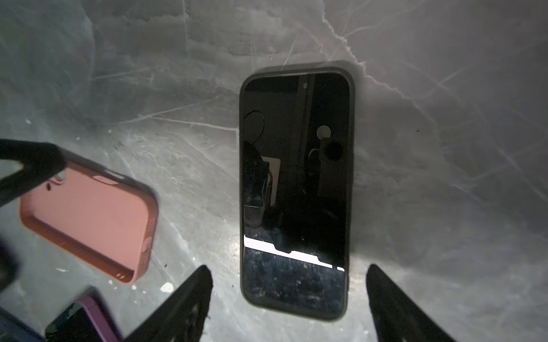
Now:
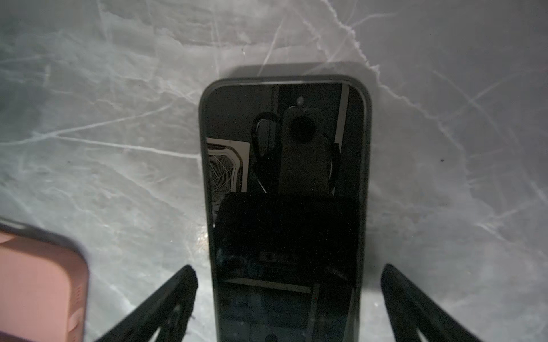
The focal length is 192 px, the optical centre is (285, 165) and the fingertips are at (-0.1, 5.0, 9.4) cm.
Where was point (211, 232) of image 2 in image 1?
[241, 184]
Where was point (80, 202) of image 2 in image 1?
[159, 161]
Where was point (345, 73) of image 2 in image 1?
[339, 68]
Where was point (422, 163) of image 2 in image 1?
[401, 133]
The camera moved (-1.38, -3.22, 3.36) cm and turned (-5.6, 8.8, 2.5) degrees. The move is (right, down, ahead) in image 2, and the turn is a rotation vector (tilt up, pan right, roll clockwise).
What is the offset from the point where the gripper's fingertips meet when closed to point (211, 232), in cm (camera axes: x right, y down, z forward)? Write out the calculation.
Match in image 1: (241, 184)
Lens distortion: small
With the camera's turn undone = (241, 184) rotated by (5.6, -8.8, -2.5) degrees = (209, 168)
Parallax in y = 168 - 232 = -64 px
Pixels from centre = 168 - 165 = 3 px
Depth = (focal length * move down - pixels from centre * move ahead) / parallax = (192 * (-3.22) - 3 * 3.36) / (-64) = (-618.24 - 10.08) / (-64) = -628.32 / (-64) = 9.8 cm
Right of the camera ~ -3.8 cm
Down from the camera ~ 3.2 cm
Offset = (right, down, depth) - fingertips = (-3.8, 3.2, 9.8) - (-0.1, 5.0, 9.4) = (-3.7, -1.8, 0.4) cm
Between the fingers? maybe
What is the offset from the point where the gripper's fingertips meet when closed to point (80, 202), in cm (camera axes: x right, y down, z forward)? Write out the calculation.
Match in image 1: (159, 161)
Lens distortion: small
With the camera's turn undone = (159, 161) rotated by (5.6, -8.8, -2.5) degrees = (110, 147)
Parallax in y = 147 - 202 = -55 px
Pixels from centre = 147 - 165 = -18 px
Depth = (focal length * move down - pixels from centre * move ahead) / parallax = (192 * (-3.22) - (-18) * 3.36) / (-55) = (-618.24 - (-60.48)) / (-55) = -557.76 / (-55) = 10.1 cm
Right of the camera ~ -10.9 cm
Down from the camera ~ 1.8 cm
Offset = (right, down, depth) - fingertips = (-10.9, 1.8, 10.1) - (-0.1, 5.0, 9.4) = (-10.8, -3.2, 0.7) cm
Between the fingers? no
